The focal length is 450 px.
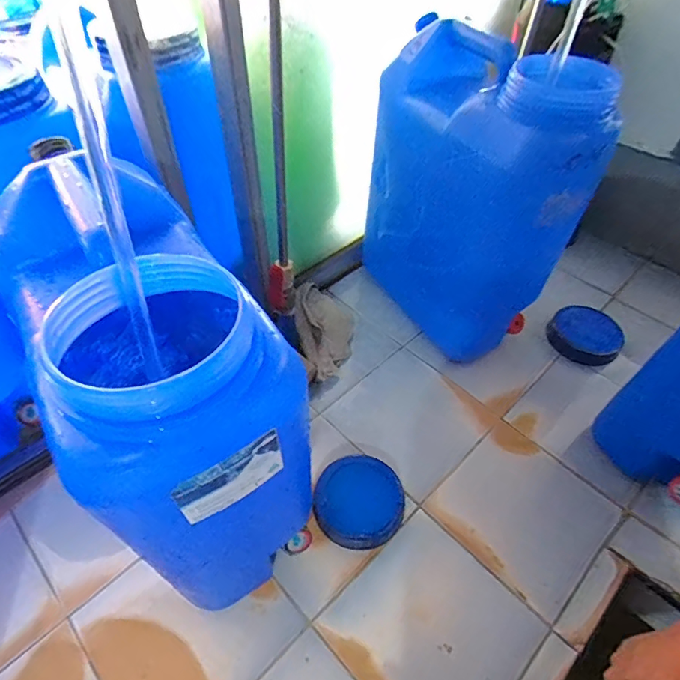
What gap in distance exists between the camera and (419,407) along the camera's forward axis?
0.76 metres

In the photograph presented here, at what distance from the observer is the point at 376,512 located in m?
0.58

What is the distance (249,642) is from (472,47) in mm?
758

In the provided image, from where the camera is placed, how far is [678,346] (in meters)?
0.55

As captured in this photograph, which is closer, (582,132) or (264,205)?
(582,132)

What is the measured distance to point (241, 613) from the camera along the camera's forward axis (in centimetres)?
52.2

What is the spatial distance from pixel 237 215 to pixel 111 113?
7.54 inches

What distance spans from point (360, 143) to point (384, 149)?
54.9 centimetres

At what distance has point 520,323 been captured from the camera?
76.0cm

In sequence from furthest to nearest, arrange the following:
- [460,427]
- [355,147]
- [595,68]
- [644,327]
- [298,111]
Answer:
[355,147] > [644,327] > [460,427] > [298,111] > [595,68]

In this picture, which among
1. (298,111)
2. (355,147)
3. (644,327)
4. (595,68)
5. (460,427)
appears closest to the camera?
(595,68)

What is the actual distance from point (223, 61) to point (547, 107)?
1.142ft

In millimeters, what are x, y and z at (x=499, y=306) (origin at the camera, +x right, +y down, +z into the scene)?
(268, -55, 770)

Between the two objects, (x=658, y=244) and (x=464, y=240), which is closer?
(x=464, y=240)

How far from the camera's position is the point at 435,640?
519 mm

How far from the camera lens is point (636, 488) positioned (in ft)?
2.05

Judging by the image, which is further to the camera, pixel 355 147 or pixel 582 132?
pixel 355 147

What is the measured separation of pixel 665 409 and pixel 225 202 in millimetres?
646

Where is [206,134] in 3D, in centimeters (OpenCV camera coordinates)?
(-17.4, -26.6, 59.6)

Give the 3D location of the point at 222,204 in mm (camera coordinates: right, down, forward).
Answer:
(-171, -194, 659)

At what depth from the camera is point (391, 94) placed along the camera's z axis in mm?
649

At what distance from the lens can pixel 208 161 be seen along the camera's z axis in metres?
0.62

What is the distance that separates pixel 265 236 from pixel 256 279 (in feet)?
0.25
